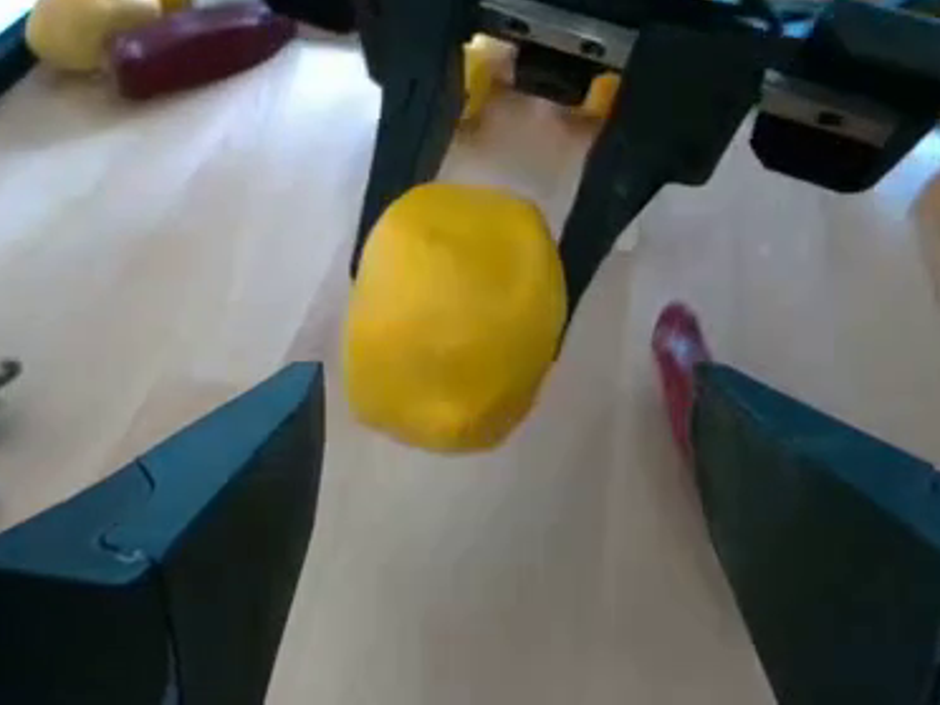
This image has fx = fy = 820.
* **the lemon at pixel 456,317 depth estimate:** 16.6 cm
* **the lemon at pixel 456,317 width:** 4.5 cm
